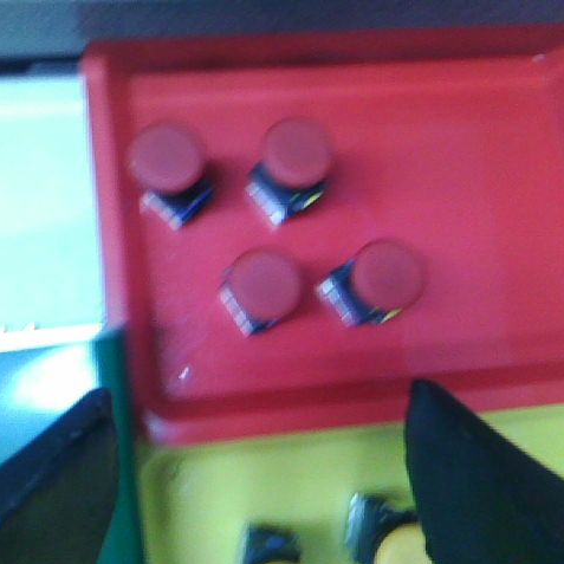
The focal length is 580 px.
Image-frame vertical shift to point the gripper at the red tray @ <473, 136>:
up
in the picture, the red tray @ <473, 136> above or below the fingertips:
above
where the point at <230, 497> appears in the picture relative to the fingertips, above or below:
below
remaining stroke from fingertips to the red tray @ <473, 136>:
12 in
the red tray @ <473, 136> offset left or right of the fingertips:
right: 5 in
